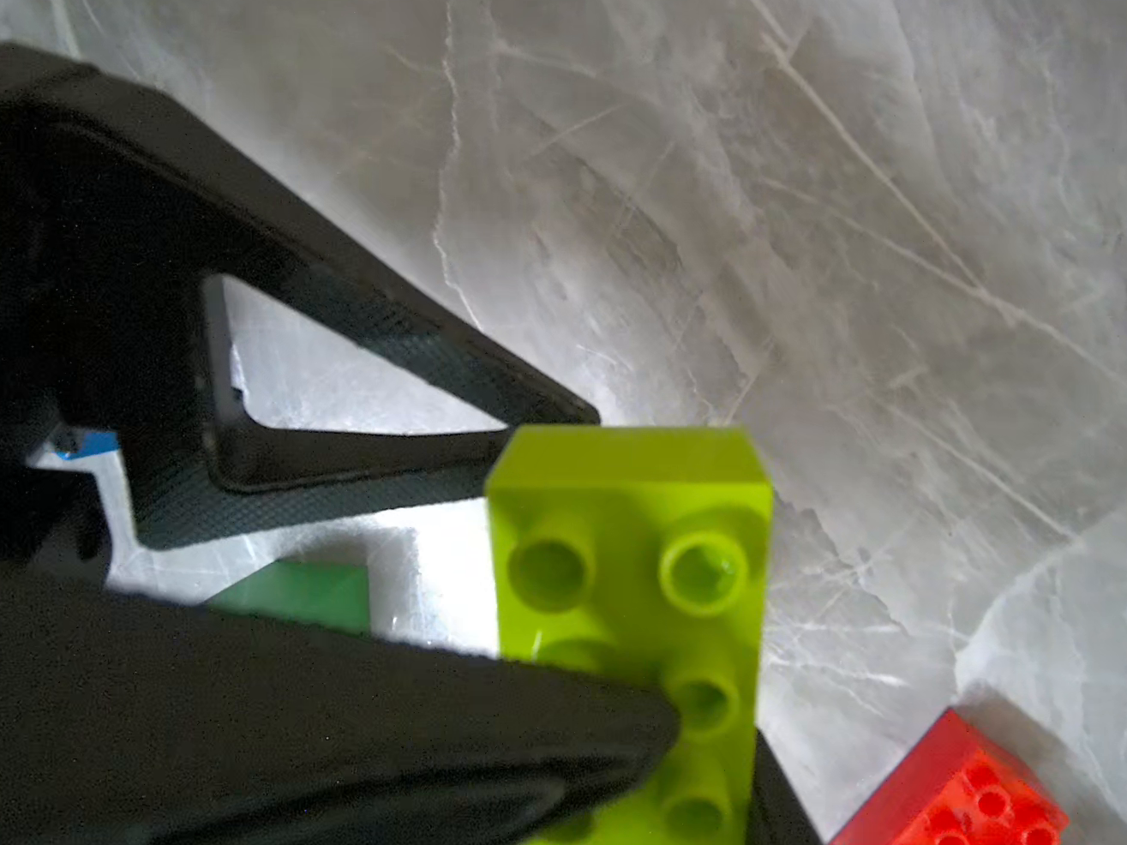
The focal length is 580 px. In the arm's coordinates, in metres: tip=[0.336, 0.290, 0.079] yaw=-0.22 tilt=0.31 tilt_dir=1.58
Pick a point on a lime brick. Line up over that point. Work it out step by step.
Lime brick: pixel (630, 499)
Spot straight below the gripper: (632, 761)
Offset right in the image ≈ 0.001 m
Offset up in the image ≈ 0.047 m
Image right, in the arm's axes = (cos(yaw), sin(yaw)) = (cos(-0.22), sin(-0.22)) = (0.976, -0.218)
Image up, in the arm's axes = (-sin(yaw), cos(yaw)) = (0.218, 0.976)
Move = offset right · image right + offset up · image up = 0.001 · (0.976, -0.218) + 0.047 · (0.218, 0.976) = (0.011, 0.046) m
Target = tip + move = (0.336, 0.290) + (0.011, 0.046) = (0.347, 0.336) m
Distance to move = √(0.011² + 0.046²) = 0.047 m
Lined up before moving (within 0.02 m)? 0.047 ≥ 0.02, so no
